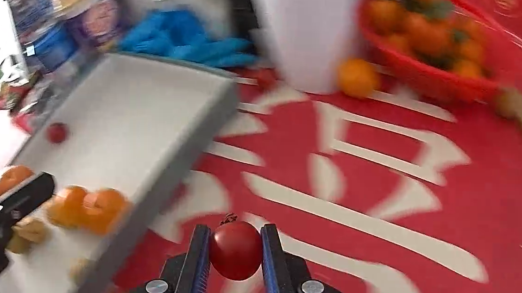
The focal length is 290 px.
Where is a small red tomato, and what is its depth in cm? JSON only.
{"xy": [236, 253], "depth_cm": 10.7}
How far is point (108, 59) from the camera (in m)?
0.319
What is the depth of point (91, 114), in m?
0.305
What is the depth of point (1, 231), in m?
0.105
